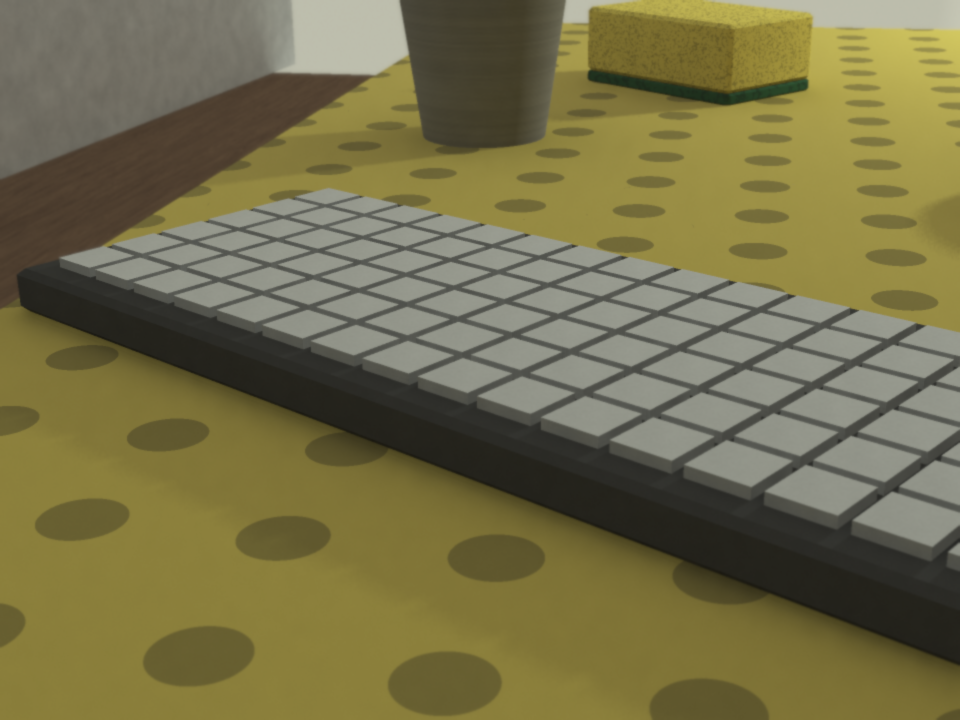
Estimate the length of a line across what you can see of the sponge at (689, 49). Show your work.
Actual size: about 12.1 cm
Edge pixels: (588, 38), (809, 63)
Size in the image = sqrt((809 - 588)^2 + (63 - 38)^2) = 222 px
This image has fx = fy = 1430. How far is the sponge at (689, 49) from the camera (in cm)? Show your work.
Depth = focal length * actual size / size in the image = 1430 * 12.1 / 222 = 77.9 cm
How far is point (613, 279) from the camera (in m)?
0.41
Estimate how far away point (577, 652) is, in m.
0.26
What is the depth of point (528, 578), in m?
0.28
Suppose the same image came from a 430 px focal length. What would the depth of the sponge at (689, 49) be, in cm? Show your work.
Depth = focal length * actual size / size in the image = 430 * 12.1 / 222 = 23.4 cm
